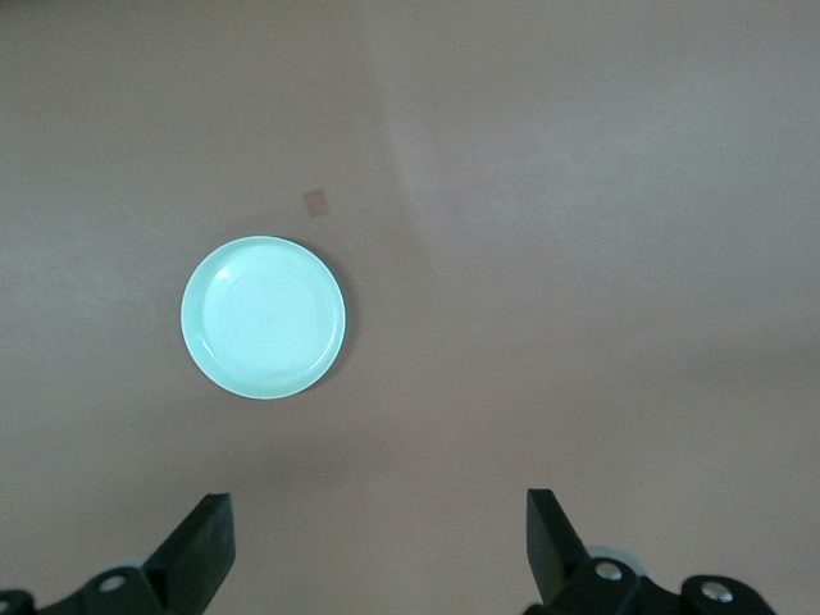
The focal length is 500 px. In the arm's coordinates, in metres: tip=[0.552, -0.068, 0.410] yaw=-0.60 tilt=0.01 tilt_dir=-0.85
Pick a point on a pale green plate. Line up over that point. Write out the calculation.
Pale green plate: at (263, 304)
Going straight down, the gripper lands at: (401, 334)
Offset right in the picture ≈ -0.159 m
Offset up in the picture ≈ 0.038 m
Picture right, in the arm's axes = (cos(yaw), sin(yaw)) = (cos(-0.60), sin(-0.60)) = (0.825, -0.565)
Picture up, in the arm's axes = (-sin(yaw), cos(yaw)) = (0.565, 0.825)
Move = offset right * picture right + offset up * picture up = -0.159 * (0.825, -0.565) + 0.038 * (0.565, 0.825) = (-0.110, 0.121) m
Goal = tip + move = (0.552, -0.068) + (-0.110, 0.121) = (0.442, 0.053) m
Length of the move = sqrt((-0.110)^2 + 0.121^2) = 0.164 m
Lined up to begin with (within 0.02 m)? 0.164 >= 0.02, so no
